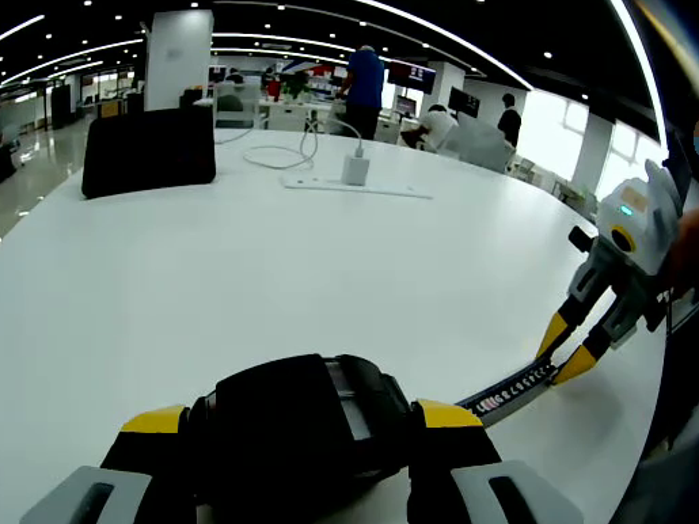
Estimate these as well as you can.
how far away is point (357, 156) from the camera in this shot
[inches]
Maybe 18.9 in.
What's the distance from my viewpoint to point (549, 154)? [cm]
Somewhere near 437.5 cm.
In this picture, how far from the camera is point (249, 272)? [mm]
244 mm, roughly.
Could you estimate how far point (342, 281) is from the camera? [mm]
Maybe 262 mm.
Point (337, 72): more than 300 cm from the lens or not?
yes
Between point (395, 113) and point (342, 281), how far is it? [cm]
roughly 358.8 cm
